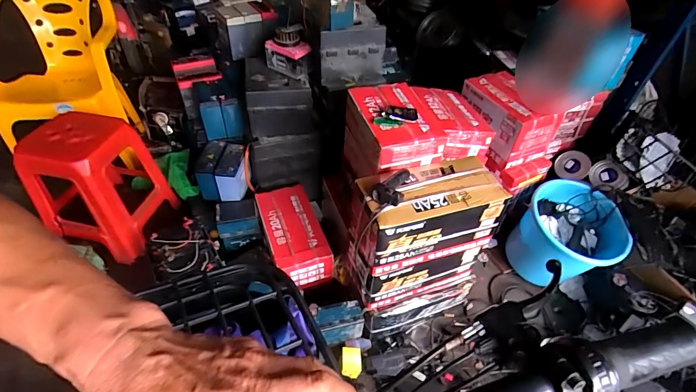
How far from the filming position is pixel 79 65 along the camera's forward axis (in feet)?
5.435

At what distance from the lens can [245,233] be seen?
144.4 cm

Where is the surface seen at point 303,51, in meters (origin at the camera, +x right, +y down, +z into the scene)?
(-0.154, -0.505, 1.289)

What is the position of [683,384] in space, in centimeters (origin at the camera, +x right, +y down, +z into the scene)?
(101.5, 57.0, 112.0)

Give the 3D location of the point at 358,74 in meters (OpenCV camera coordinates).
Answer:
(0.038, -0.438, 1.331)

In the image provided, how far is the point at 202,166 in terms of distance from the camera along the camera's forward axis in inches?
55.61

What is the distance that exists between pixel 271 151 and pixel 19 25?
1.190 meters

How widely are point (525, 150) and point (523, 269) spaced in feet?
1.520

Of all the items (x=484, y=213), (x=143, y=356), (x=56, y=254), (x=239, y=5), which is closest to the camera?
(x=143, y=356)

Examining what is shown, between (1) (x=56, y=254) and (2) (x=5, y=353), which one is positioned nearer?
(1) (x=56, y=254)

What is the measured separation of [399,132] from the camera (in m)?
1.034

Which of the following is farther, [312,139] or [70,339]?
[312,139]

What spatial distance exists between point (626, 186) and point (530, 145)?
46.0 cm

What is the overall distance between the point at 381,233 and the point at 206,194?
858 millimetres

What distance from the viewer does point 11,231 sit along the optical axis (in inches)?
9.43

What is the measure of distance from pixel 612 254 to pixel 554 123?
1.542 ft

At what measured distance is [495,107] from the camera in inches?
50.63

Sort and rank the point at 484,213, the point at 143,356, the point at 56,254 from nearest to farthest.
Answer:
the point at 143,356, the point at 56,254, the point at 484,213

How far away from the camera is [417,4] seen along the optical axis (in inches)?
99.78

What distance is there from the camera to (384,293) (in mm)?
1122

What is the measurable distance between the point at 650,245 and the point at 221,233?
149.7 cm

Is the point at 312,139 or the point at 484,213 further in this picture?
the point at 312,139

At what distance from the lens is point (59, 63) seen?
1657 mm
